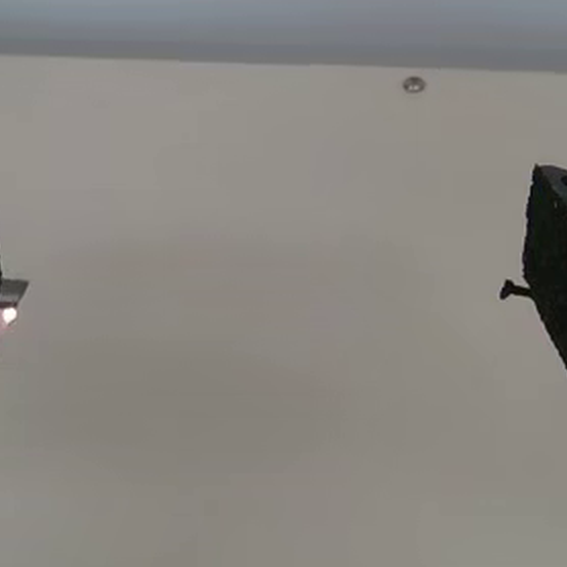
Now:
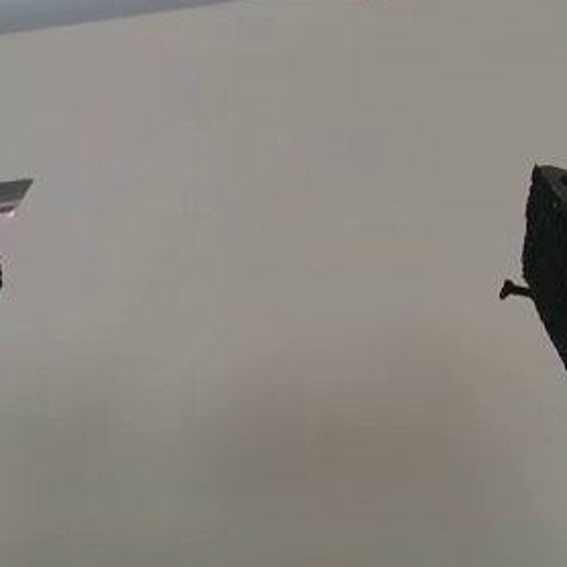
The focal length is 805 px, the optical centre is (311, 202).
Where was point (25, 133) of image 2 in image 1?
[23, 211]
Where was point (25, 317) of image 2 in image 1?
[13, 480]
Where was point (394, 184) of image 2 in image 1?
[413, 373]
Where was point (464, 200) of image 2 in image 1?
[484, 412]
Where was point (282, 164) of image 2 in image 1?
[297, 317]
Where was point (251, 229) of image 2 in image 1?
[259, 406]
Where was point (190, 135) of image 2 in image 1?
[201, 254]
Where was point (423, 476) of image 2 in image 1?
out of view
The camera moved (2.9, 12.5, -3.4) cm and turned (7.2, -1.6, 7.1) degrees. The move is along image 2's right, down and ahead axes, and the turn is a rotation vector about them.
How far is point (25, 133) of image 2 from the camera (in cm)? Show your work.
Match in image 1: (23, 211)
Lens distortion: small
With the camera's turn undone = (23, 211) rotated by (-7.2, 1.6, -7.1) degrees = (54, 346)
Shift in y = 346 − 133 = 213 px
Pixels from centre = 346 − 202 = 144 px
Depth = (focal length × move down − pixels from centre × move ahead) ÷ shift = (805 × 12.5 − 144 × (-3.4)) ÷ 213 = (10062.5 − (-489.6)) ÷ 213 = 10552.1 ÷ 213 = 49.5 cm
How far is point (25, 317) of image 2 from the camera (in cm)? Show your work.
Match in image 1: (13, 480)
Lens distortion: small
With the camera's turn undone = (13, 480) rotated by (-7.2, 1.6, -7.1) degrees = (67, 631)
Shift in y = 631 − 317 = 314 px
Pixels from centre = 631 − 202 = 429 px
Depth = (focal length × move down − pixels from centre × move ahead) ÷ shift = (805 × 12.5 − 429 × (-3.4)) ÷ 314 = (10062.5 − (-1458.6)) ÷ 314 = 11521.1 ÷ 314 = 36.7 cm
